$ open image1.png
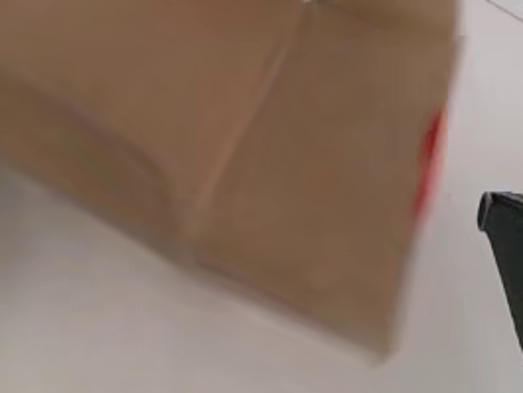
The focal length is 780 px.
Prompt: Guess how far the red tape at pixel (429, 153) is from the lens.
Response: 25.4 centimetres

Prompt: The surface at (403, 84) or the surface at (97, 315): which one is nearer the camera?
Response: the surface at (97, 315)

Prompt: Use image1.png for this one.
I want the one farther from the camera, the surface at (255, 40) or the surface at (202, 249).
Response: the surface at (255, 40)

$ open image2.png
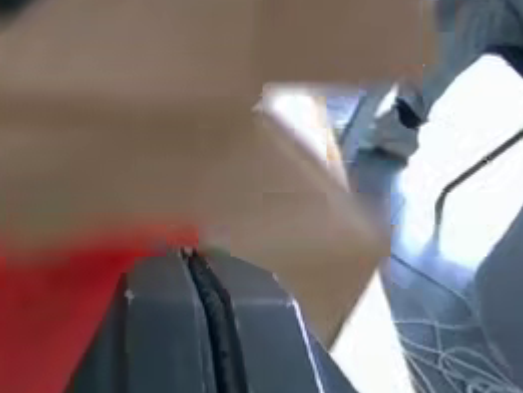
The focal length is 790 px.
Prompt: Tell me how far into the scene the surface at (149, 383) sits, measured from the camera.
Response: 6.3 centimetres

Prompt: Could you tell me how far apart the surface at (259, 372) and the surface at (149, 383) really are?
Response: 0.9 centimetres

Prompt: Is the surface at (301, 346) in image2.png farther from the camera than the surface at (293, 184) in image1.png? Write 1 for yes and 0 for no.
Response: 0

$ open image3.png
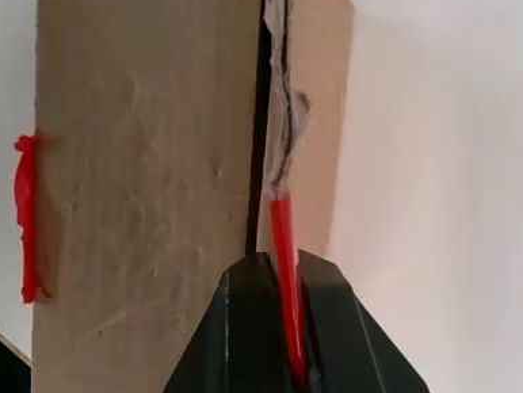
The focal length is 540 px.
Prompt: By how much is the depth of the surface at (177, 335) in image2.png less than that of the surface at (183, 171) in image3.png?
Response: 3.6 centimetres

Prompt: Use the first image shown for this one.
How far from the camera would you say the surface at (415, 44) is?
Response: 29.6 centimetres

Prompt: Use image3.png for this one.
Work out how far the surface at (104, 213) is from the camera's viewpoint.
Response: 11.1 centimetres

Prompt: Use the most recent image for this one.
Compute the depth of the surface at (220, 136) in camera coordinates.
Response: 10.2 centimetres

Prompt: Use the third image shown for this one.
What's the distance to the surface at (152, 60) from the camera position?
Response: 10.4 centimetres

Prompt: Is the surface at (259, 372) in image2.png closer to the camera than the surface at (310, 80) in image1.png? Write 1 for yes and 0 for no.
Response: 1

